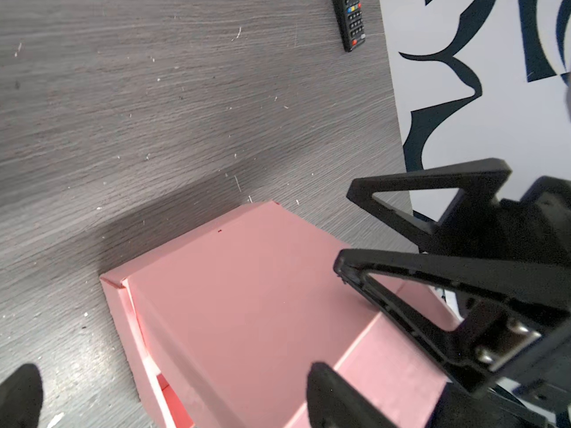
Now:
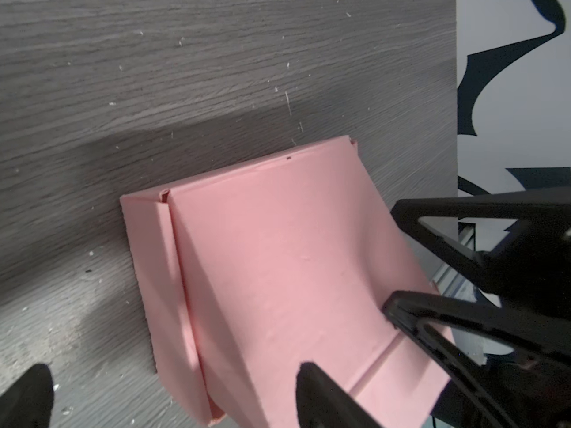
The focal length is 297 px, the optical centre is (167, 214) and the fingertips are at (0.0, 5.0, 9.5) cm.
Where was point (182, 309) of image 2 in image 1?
[146, 354]
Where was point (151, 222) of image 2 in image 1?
[117, 299]
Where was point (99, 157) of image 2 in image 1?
[90, 245]
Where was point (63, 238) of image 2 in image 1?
[66, 305]
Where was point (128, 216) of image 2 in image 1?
[105, 290]
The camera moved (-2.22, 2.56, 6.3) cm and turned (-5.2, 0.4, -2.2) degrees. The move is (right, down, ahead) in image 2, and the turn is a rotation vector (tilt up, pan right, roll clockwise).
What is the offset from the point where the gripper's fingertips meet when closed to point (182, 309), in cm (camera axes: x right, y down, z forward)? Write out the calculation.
Match in image 1: (146, 354)
Lens distortion: small
Corrected for the turn = (146, 354) rotated by (5.2, -0.4, 2.2) degrees = (140, 321)
Disparity in x = 140 − 182 = -42 px
Pixels from centre = 140 − 167 = -27 px
Depth = (focal length × move right − pixels from centre × move ahead) ÷ disparity = (297 × (-2.22) − (-27) × 6.3) ÷ (-42) = (-659.34 − (-170.1)) ÷ (-42) = -489.24 ÷ (-42) = 11.6 cm
Right of the camera ≈ 0.6 cm
Down from the camera ≈ 3.5 cm
Offset = (right, down, depth) − fingertips = (0.6, 3.5, 11.6) − (0.0, 5.0, 9.5) = (0.6, -1.5, 2.1) cm
Between the fingers? no
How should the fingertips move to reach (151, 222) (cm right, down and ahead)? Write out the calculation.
Match in image 1: (117, 299)
Lens distortion: small, but non-square pixels can throw off triangulation
Estimated depth ≈ 12.0 cm
Right of the camera = (x − centre x) × depth ÷ focal length = (151 − 167) × 12.0 ÷ 297 = -0.6 cm
Down from the camera = (y − centre y) × depth ÷ focal length = (222 − 214) × 12.0 ÷ 297 = 0.3 cm
Offset = (right, down, depth) − fingertips = (-0.6, 0.3, 12.0) − (0.0, 5.0, 9.5) = (-0.6, -4.7, 2.5) cm
Between the fingers? no
